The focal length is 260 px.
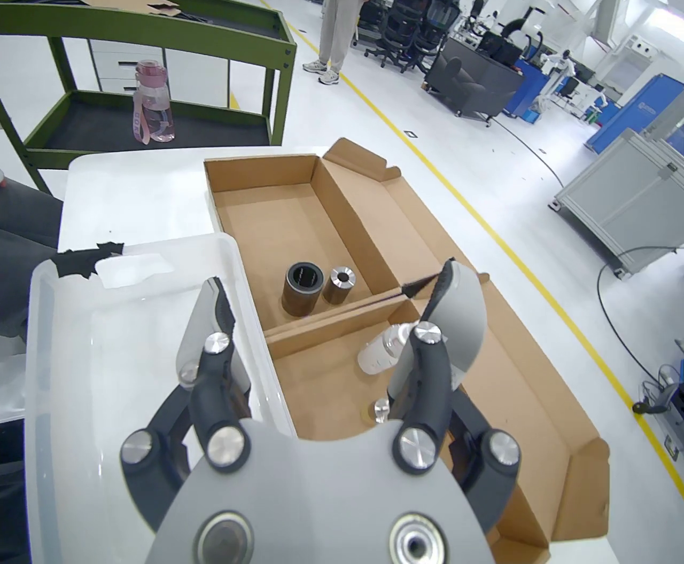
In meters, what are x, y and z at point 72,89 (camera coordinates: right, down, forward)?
(-0.839, -0.584, 0.734)

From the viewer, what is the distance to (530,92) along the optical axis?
3461mm

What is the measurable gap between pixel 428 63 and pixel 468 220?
11.355 ft

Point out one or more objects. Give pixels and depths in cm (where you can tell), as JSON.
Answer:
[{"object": "green cart", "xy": [214, 41], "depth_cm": 48.7}, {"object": "pink water bottle", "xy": [152, 101]}, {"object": "dark ring-shaped cylinder", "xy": [303, 288]}, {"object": "smaller metal cylinder", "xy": [342, 282], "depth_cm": 37.3}]

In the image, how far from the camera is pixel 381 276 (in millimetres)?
409

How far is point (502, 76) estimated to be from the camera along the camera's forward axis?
2838 millimetres

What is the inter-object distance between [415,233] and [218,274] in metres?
0.404

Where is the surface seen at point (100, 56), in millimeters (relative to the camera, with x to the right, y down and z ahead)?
(-1248, -1149, 1222)

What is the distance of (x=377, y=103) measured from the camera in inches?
100.52

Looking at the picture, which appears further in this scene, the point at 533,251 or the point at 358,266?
the point at 533,251

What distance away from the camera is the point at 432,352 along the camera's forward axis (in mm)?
84

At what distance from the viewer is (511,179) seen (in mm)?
2497

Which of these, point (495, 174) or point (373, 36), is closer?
point (495, 174)

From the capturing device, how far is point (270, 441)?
5.9 cm

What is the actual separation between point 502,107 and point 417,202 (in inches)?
156.23

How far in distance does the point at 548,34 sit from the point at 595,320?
4981 millimetres

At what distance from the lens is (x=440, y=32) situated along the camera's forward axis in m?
3.159

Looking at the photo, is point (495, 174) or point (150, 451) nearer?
point (150, 451)
